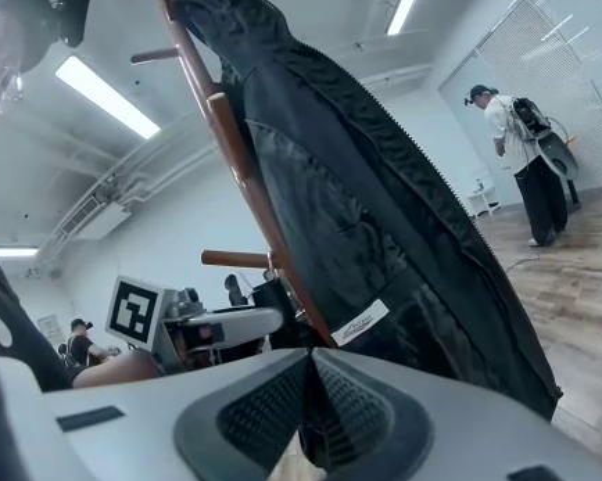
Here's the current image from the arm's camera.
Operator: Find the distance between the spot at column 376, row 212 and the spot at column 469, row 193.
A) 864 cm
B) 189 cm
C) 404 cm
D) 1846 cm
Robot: C
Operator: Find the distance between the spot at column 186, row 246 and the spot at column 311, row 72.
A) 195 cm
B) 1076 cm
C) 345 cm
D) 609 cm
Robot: C
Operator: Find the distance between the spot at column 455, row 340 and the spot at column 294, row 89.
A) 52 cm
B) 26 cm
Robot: B
